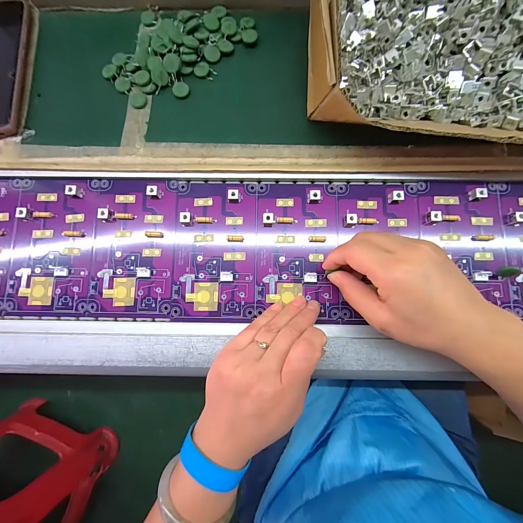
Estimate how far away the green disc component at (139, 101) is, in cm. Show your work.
Endpoints: (128, 100), (147, 100)
Physical size ≈ 2.0 cm
Size in the image = 147 - 128 = 19 px
Focal length ≈ 270 px
Distance = focal length × physical size / size in the image = 270 × 2.0 / 19 = 28.4 cm
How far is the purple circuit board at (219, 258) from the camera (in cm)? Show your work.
Endpoints: (215, 181), (213, 318)
Physical size ≈ 14.0 cm
Size in the image = √((215 - 213)² + (318 - 181)²) = 137 px
Distance = focal length × physical size / size in the image = 270 × 14.0 / 137 = 27.6 cm
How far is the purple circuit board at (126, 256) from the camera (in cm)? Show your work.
Endpoints: (131, 179), (133, 318)
Physical size ≈ 14.2 cm
Size in the image = √((133 - 131)² + (318 - 179)²) = 139 px
Distance = focal length × physical size / size in the image = 270 × 14.2 / 139 = 27.6 cm
